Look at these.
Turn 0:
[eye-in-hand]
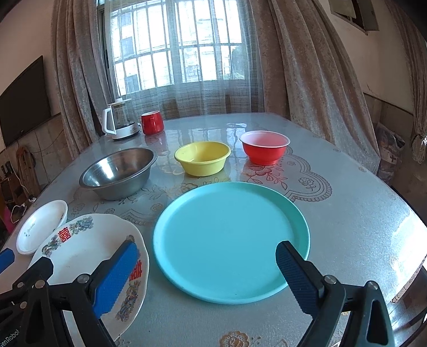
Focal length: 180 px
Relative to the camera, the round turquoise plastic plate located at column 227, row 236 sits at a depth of 22 centimetres.
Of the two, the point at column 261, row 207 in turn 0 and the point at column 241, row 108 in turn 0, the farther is the point at column 241, row 108 in turn 0.
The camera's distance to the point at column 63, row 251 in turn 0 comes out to 17 centimetres.
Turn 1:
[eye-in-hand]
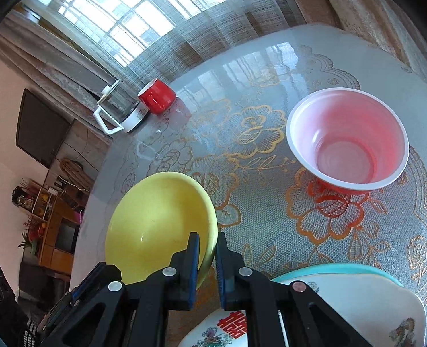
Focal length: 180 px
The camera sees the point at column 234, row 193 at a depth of 20 centimetres.
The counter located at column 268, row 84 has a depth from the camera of 29 centimetres.
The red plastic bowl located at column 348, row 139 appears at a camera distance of 15 centimetres.
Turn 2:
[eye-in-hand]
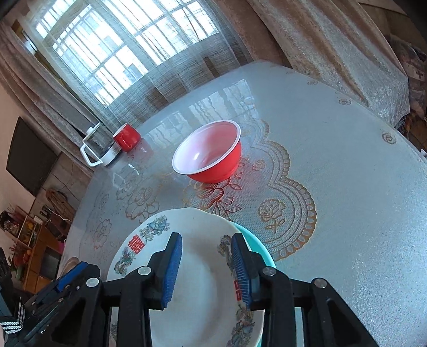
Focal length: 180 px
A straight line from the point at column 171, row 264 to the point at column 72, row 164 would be 171 centimetres long.
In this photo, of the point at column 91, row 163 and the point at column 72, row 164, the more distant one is the point at column 72, row 164.
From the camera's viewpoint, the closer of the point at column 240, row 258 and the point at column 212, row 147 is the point at column 240, row 258.
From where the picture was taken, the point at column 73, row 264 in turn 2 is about 26 centimetres away.
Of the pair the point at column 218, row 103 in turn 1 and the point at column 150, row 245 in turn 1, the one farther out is the point at column 218, row 103 in turn 1.
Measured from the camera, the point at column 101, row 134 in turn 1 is 108 centimetres away.
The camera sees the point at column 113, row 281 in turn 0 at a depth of 7 centimetres.
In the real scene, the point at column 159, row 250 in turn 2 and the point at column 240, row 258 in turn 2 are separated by 14 centimetres, point to point.
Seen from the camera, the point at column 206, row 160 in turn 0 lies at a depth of 41 centimetres.
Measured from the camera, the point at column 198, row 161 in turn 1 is 27 centimetres away.
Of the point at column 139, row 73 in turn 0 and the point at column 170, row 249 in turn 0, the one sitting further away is the point at column 139, row 73 in turn 0.
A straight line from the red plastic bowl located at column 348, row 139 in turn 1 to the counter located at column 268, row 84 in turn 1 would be 19 centimetres long.
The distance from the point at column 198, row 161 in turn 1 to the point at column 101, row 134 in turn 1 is 117 centimetres.
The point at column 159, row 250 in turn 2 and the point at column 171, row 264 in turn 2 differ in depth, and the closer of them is the point at column 171, row 264 in turn 2.
